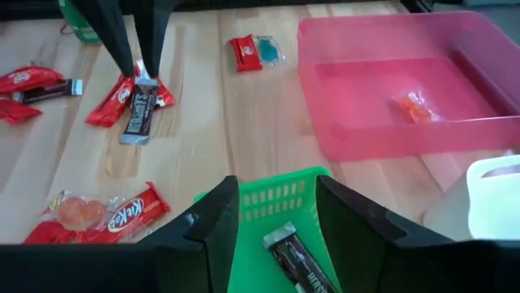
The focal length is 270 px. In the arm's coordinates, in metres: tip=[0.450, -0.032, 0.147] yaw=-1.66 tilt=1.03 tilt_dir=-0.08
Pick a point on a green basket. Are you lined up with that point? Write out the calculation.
Green basket: pixel (262, 202)
Spot straight below the gripper: (272, 275)
Gap right in the image: about -0.009 m
Gap up in the image: about 0.051 m
Image right, in the arm's axes = (cos(yaw), sin(yaw)) = (cos(-1.66), sin(-1.66)) = (-0.089, -0.996)
Image up, in the arm's axes = (-sin(yaw), cos(yaw)) = (0.996, -0.089)
Move = gap right * image right + gap up * image up = -0.009 * (-0.089, -0.996) + 0.051 * (0.996, -0.089) = (0.052, 0.004) m
Target = tip + move = (0.450, -0.032) + (0.052, 0.004) = (0.502, -0.028) m
Distance to move = sqrt(0.052^2 + 0.004^2) = 0.052 m
Lined up (within 0.02 m)? 0.052 >= 0.02, so no
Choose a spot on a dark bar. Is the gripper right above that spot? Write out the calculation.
Dark bar: pixel (294, 254)
Spot straight below the gripper: (272, 275)
Gap right in the image: about 0.020 m
Gap up in the image: about 0.015 m
Image right, in the arm's axes = (cos(yaw), sin(yaw)) = (cos(-1.66), sin(-1.66)) = (-0.089, -0.996)
Image up, in the arm's axes = (-sin(yaw), cos(yaw)) = (0.996, -0.089)
Move = gap right * image right + gap up * image up = 0.020 * (-0.089, -0.996) + 0.015 * (0.996, -0.089) = (0.013, -0.021) m
Target = tip + move = (0.450, -0.032) + (0.013, -0.021) = (0.463, -0.053) m
Distance to move = sqrt(0.013^2 + (-0.021)^2) = 0.025 m
Lined up (within 0.02 m)? 0.025 >= 0.02, so no
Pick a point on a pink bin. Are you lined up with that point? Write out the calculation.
Pink bin: pixel (390, 90)
Spot straight below the gripper: (272, 275)
Gap right in the image: about 0.167 m
Gap up in the image: about 0.230 m
Image right, in the arm's axes = (cos(yaw), sin(yaw)) = (cos(-1.66), sin(-1.66)) = (-0.089, -0.996)
Image up, in the arm's axes = (-sin(yaw), cos(yaw)) = (0.996, -0.089)
Move = gap right * image right + gap up * image up = 0.167 * (-0.089, -0.996) + 0.230 * (0.996, -0.089) = (0.214, -0.187) m
Target = tip + move = (0.450, -0.032) + (0.214, -0.187) = (0.664, -0.219) m
Distance to move = sqrt(0.214^2 + (-0.187)^2) = 0.284 m
Lined up (within 0.02 m)? 0.284 >= 0.02, so no
